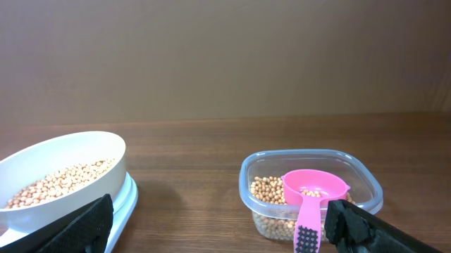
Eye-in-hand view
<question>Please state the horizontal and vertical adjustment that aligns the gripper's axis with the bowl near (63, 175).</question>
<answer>Move 24.5 centimetres left and 14.1 centimetres down.</answer>
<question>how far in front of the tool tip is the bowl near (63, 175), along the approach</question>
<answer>That'd be 21.0 centimetres.</answer>
